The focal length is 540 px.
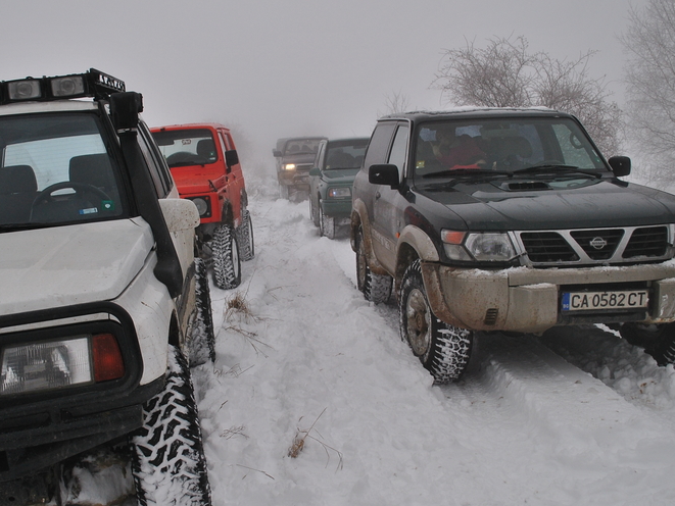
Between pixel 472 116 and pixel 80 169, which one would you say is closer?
pixel 80 169

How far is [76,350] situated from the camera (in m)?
1.75

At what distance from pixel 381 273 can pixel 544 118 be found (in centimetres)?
199

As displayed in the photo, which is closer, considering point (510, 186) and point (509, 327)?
point (509, 327)

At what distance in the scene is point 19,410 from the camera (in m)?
1.67

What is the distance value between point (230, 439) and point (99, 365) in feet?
4.26

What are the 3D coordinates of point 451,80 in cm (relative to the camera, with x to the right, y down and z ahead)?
(279, -429, 1369)

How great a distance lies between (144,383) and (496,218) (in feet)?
7.60

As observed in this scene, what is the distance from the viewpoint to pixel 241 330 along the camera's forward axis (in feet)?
15.8

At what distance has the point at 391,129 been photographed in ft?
17.7

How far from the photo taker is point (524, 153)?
14.8 feet

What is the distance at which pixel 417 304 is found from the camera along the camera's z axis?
404 centimetres

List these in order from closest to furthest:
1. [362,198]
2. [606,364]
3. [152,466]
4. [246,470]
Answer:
[152,466] < [246,470] < [606,364] < [362,198]

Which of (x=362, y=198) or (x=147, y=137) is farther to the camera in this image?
(x=362, y=198)

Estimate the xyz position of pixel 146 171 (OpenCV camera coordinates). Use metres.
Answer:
(-0.95, -0.41, 2.63)

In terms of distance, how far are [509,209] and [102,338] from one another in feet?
8.37

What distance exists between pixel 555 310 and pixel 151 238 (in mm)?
2297

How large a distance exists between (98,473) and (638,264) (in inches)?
122

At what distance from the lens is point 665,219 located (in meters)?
3.42

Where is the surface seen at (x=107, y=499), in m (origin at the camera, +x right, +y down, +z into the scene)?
(-0.91, 0.97, 2.08)

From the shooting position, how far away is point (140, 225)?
8.07 ft

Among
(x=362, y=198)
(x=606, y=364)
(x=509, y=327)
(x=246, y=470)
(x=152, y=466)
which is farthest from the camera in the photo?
(x=362, y=198)

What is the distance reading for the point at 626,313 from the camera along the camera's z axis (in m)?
3.36
